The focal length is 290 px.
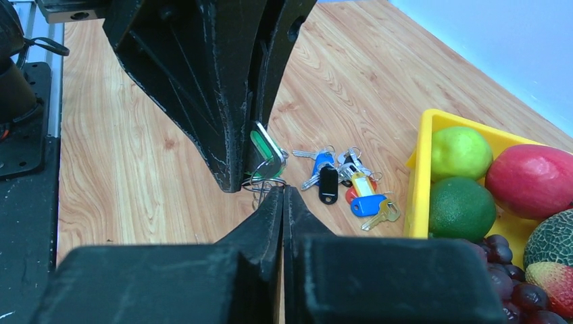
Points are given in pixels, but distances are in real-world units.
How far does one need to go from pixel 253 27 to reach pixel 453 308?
0.08 m

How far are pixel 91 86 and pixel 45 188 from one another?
170 millimetres

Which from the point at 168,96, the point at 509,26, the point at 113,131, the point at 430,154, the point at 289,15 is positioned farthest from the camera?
the point at 509,26

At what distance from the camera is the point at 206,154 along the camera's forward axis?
0.14 metres

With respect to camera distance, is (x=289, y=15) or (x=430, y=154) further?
(x=430, y=154)

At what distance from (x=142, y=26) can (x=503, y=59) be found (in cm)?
66.3

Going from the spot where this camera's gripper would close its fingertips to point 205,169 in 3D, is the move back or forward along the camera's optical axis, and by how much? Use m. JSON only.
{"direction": "forward", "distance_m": 0.184}

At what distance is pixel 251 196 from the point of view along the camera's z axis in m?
0.32

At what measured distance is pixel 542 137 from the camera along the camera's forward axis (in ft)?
1.49

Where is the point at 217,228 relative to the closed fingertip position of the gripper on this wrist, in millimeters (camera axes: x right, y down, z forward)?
(-61, 50, 141)

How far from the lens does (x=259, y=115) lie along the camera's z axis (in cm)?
11.5

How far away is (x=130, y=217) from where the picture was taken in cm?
28.5

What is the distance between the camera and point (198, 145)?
0.444 feet

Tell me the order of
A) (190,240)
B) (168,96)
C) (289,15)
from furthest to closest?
1. (190,240)
2. (168,96)
3. (289,15)

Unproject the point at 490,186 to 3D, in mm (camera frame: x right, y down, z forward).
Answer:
(223, 28, 309)

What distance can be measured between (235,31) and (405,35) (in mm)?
647

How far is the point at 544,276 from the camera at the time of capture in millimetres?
211

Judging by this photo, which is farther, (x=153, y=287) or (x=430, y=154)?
(x=430, y=154)

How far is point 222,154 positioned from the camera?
0.413 feet

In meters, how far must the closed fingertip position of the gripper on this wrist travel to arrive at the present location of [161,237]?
0.18

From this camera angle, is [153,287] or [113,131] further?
[113,131]

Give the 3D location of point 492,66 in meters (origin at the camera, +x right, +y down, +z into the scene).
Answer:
(0.412, -0.185, 0.566)

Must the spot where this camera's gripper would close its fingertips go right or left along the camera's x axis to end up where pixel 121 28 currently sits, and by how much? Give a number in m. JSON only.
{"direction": "left", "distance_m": 0.052}

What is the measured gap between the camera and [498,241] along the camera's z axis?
29.3 cm

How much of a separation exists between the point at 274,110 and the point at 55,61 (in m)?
0.33

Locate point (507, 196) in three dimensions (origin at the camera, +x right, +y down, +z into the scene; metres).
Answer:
(0.228, 0.036, 0.292)

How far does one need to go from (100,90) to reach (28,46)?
0.12 m
